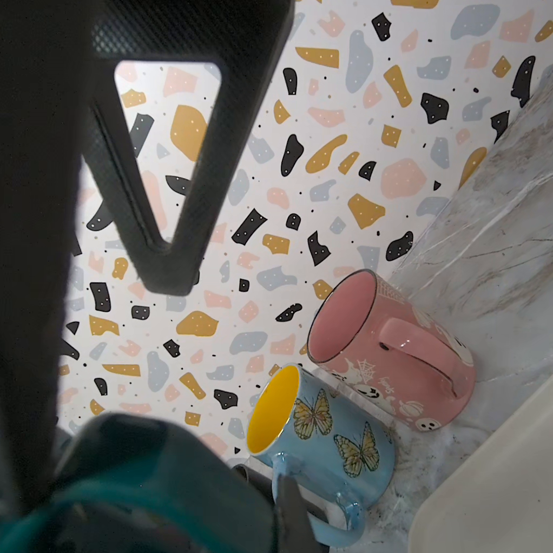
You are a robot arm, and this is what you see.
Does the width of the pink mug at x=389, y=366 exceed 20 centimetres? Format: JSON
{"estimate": false}
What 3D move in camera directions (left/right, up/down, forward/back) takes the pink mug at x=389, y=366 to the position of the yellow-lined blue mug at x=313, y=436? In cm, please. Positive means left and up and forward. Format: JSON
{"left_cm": 5.4, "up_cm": -5.7, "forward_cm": 2.3}
